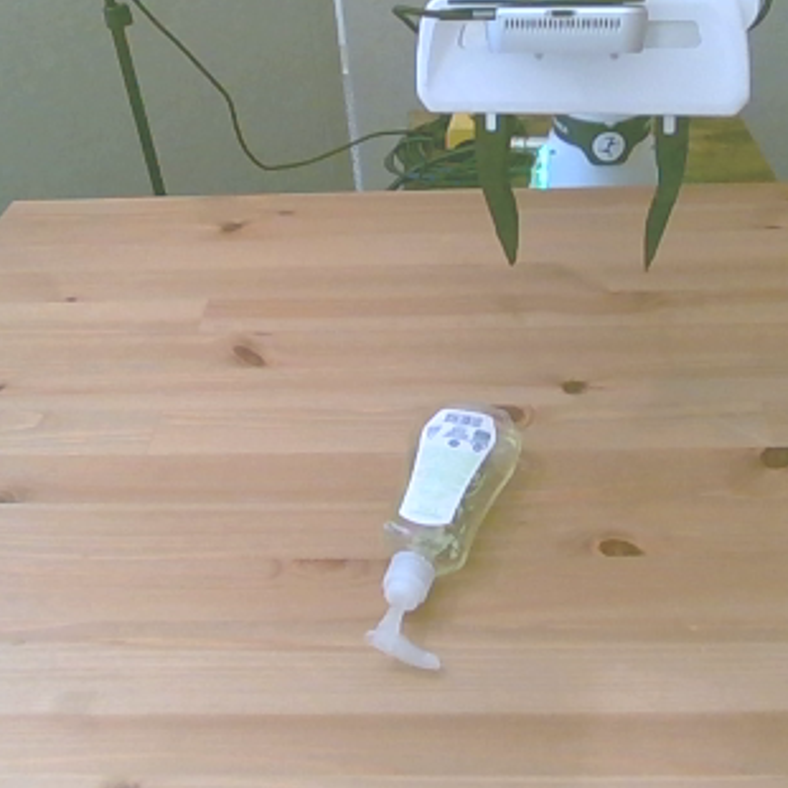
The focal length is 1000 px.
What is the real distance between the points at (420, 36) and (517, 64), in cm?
6.1
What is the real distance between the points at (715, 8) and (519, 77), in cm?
11.9
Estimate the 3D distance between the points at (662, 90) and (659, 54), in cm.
2.1
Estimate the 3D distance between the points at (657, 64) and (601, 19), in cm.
4.2
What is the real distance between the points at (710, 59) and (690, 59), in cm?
1.1
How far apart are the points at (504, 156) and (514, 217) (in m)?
0.04
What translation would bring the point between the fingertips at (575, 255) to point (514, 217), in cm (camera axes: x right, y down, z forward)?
-3.9, -2.5, 0.3
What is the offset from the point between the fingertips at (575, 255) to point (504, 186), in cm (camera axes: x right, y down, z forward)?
-4.7, -4.3, -1.3
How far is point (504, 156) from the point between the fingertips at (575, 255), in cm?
8.0
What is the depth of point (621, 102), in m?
0.59
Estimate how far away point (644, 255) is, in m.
0.62
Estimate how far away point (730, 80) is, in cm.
57.1
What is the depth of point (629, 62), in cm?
58.3
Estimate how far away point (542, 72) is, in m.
0.60
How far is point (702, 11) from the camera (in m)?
0.56
